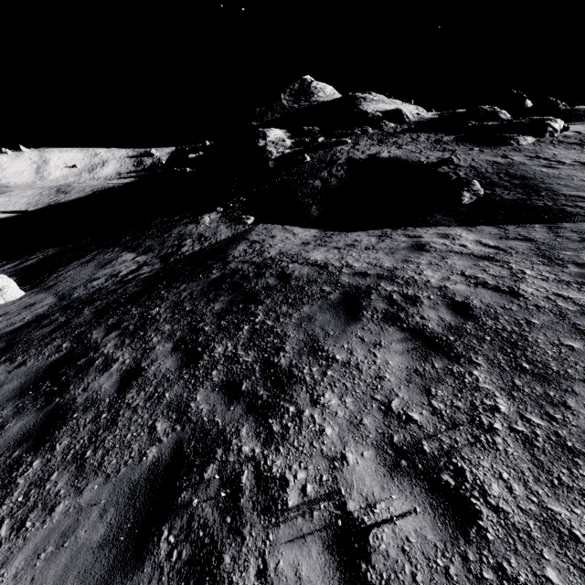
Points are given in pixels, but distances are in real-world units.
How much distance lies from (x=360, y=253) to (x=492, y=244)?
366cm

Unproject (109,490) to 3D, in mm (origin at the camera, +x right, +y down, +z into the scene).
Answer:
(-1997, 2157, 3188)

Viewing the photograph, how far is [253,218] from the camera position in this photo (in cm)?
1686

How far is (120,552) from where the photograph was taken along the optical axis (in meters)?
2.63

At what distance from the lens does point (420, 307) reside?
212 inches

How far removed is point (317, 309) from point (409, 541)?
383 centimetres

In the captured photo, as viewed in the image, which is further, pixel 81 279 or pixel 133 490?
pixel 81 279

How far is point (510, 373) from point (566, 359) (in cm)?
81

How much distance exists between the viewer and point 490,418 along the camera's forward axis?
11.1ft

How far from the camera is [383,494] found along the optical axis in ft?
9.24

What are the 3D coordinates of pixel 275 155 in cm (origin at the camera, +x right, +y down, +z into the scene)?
(-157, -1268, 2714)

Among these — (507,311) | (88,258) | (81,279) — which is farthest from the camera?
(88,258)

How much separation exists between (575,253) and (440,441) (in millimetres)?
6685

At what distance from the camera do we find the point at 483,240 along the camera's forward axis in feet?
28.5

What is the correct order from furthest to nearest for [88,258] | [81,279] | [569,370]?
[88,258]
[81,279]
[569,370]

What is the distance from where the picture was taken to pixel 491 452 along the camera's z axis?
10.1 ft

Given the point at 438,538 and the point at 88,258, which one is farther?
the point at 88,258

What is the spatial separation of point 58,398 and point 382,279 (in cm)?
641

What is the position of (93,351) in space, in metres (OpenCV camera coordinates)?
(-4.04, 1.20, 5.94)

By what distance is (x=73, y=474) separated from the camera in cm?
345

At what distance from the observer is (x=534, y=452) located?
3031 millimetres

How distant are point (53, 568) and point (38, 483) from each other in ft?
3.84
